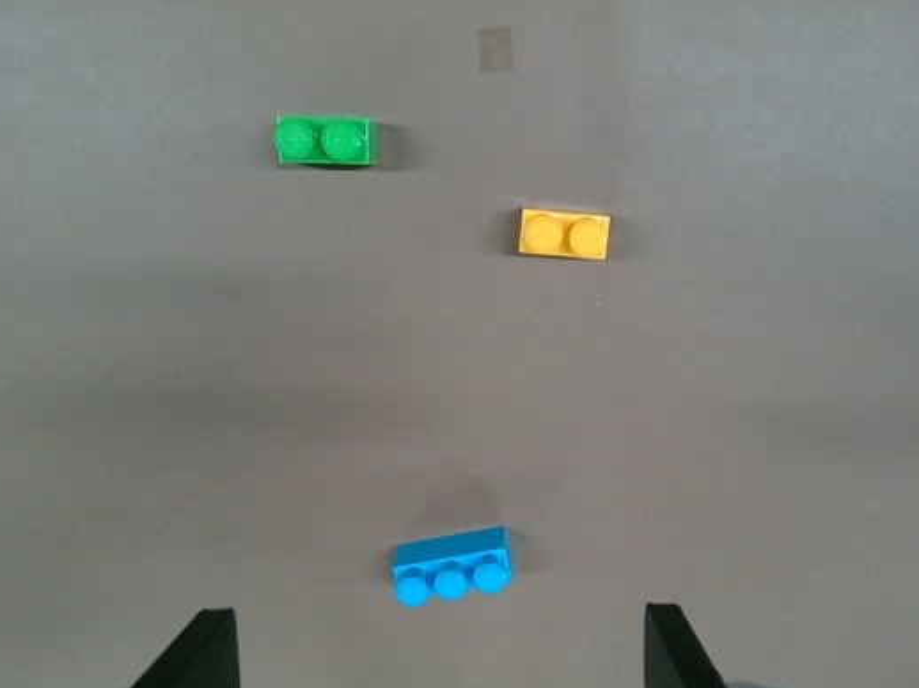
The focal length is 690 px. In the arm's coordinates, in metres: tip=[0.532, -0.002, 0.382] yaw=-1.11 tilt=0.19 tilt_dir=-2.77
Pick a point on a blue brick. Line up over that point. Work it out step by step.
Blue brick: at (449, 564)
Where the gripper would land: (482, 303)
Gap right in the picture ≈ -0.030 m
Gap up in the picture ≈ -0.206 m
Picture right, in the arm's axes = (cos(yaw), sin(yaw)) = (cos(-1.11), sin(-1.11)) = (0.445, -0.896)
Picture up, in the arm's axes = (-sin(yaw), cos(yaw)) = (0.896, 0.445)
Move = gap right × picture right + gap up × picture up = -0.030 × (0.445, -0.896) + (-0.206) × (0.896, 0.445) = (-0.198, -0.065) m
Target = tip + move = (0.532, -0.002) + (-0.198, -0.065) = (0.334, -0.067) m
Length of the move = √((-0.198)² + (-0.065)²) = 0.208 m
Lined up to begin with (within 0.02 m)? 0.208 ≥ 0.02, so no
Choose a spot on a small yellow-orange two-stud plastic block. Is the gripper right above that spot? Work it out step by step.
Small yellow-orange two-stud plastic block: at (550, 234)
Where the gripper would land: (482, 303)
Gap right in the picture ≈ 0.049 m
Gap up in the picture ≈ 0.056 m
Picture right, in the arm's axes = (cos(yaw), sin(yaw)) = (cos(-1.11), sin(-1.11)) = (0.445, -0.896)
Picture up, in the arm's axes = (-sin(yaw), cos(yaw)) = (0.896, 0.445)
Move = gap right × picture right + gap up × picture up = 0.049 × (0.445, -0.896) + 0.056 × (0.896, 0.445) = (0.072, -0.019) m
Target = tip + move = (0.532, -0.002) + (0.072, -0.019) = (0.604, -0.021) m
Length of the move = √(0.072² + (-0.019)²) = 0.074 m
Lined up (within 0.02 m)? 0.074 ≥ 0.02, so no
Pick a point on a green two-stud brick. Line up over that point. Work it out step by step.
Green two-stud brick: at (307, 139)
Where the gripper would land: (482, 303)
Gap right in the picture ≈ -0.115 m
Gap up in the picture ≈ 0.123 m
Picture right, in the arm's axes = (cos(yaw), sin(yaw)) = (cos(-1.11), sin(-1.11)) = (0.445, -0.896)
Picture up, in the arm's axes = (-sin(yaw), cos(yaw)) = (0.896, 0.445)
Move = gap right × picture right + gap up × picture up = -0.115 × (0.445, -0.896) + 0.123 × (0.896, 0.445) = (0.059, 0.158) m
Target = tip + move = (0.532, -0.002) + (0.059, 0.158) = (0.591, 0.156) m
Length of the move = √(0.059² + 0.158²) = 0.169 m
Lined up to begin with (within 0.02 m)? 0.169 ≥ 0.02, so no
